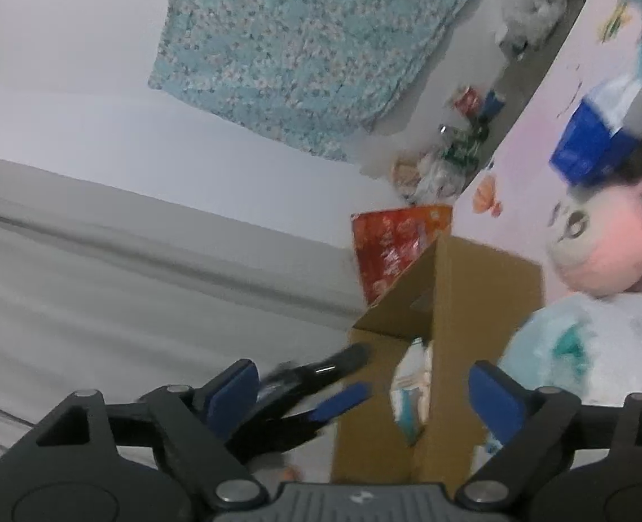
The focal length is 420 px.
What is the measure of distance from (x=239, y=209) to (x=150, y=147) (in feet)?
1.870

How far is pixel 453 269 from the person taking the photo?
0.373 m

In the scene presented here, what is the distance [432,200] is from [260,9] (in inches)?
44.72

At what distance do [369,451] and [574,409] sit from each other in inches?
21.65

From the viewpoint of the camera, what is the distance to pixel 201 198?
1.848 meters

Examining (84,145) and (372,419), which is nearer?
(372,419)

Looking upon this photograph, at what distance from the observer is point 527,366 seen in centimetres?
25.5

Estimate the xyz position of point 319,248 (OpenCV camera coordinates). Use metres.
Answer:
(-0.006, -0.055, 1.785)

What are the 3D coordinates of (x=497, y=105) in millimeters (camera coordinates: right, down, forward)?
(709, -647, 1553)

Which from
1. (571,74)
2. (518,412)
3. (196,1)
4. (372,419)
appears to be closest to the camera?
(518,412)

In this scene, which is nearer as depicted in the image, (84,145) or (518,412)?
(518,412)

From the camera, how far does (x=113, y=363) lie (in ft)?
4.993

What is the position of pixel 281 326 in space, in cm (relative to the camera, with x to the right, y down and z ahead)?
(-17.1, 27.6, 179.1)

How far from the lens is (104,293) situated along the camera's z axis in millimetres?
1637

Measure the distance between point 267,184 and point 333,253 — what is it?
1.550 feet

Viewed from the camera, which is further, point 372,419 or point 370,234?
point 370,234

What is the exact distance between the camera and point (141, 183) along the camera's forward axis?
5.950ft

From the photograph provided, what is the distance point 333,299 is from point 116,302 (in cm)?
95.3

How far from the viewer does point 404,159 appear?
205.0 centimetres

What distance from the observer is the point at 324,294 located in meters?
1.880

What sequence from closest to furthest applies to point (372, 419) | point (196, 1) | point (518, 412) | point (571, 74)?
point (518, 412)
point (571, 74)
point (372, 419)
point (196, 1)

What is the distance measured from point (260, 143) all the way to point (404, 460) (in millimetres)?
1795

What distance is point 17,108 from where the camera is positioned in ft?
5.790
